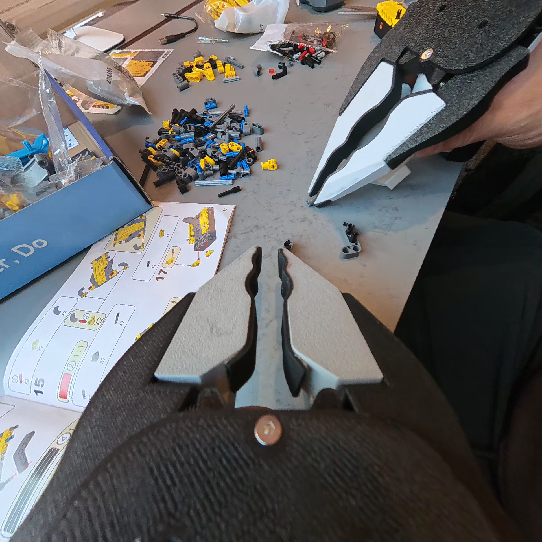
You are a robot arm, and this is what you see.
Compared with the surface at (158, 266), is the surface at (285, 53) closer to the camera?
(A) No (B) Yes
A
What's farther from the viewpoint: the surface at (131, 33) or the surface at (71, 169)?
(A) the surface at (71, 169) (B) the surface at (131, 33)
B
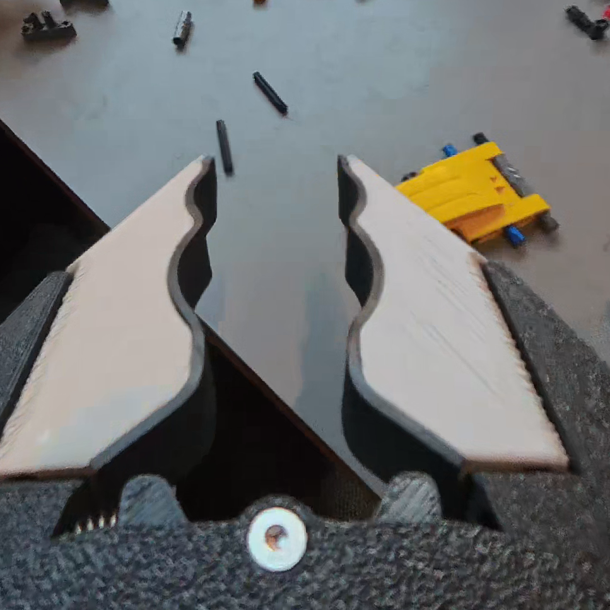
Compared with the surface at (53, 355), is the surface at (420, 105) closer to the camera?
(A) No (B) Yes
A
What's farther from the viewpoint: the surface at (281, 545) or the surface at (424, 59)?
(A) the surface at (424, 59) (B) the surface at (281, 545)
A
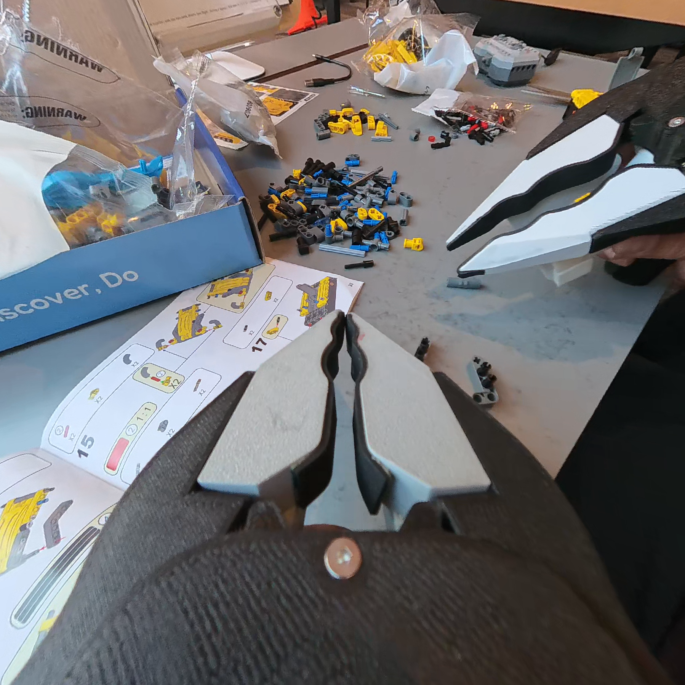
Compared with the surface at (122, 352), is the surface at (646, 226) closer to the camera?
(A) Yes (B) No
A
What's farther from the viewpoint: the surface at (306, 5) or the surface at (572, 325)?
(A) the surface at (306, 5) (B) the surface at (572, 325)
A
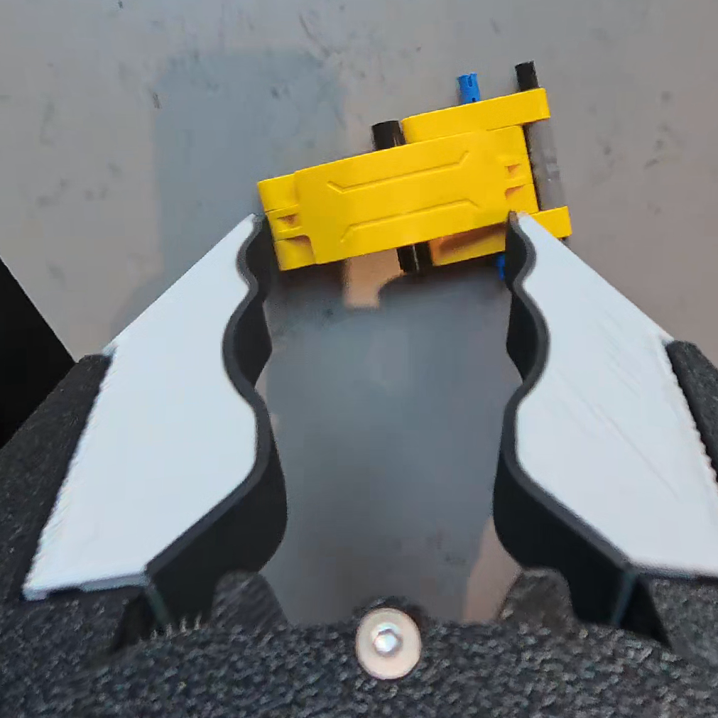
Compared with the surface at (570, 579), is the surface at (270, 33) closer to the camera?
(A) No (B) Yes
A
